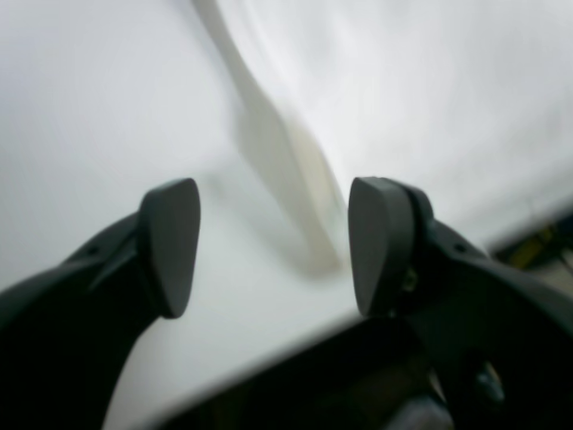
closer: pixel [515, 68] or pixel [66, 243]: Pixel [515, 68]
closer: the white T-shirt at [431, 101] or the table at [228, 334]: The white T-shirt
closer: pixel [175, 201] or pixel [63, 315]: Pixel [63, 315]
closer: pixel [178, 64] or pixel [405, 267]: Pixel [405, 267]
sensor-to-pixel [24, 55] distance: 7.7 inches
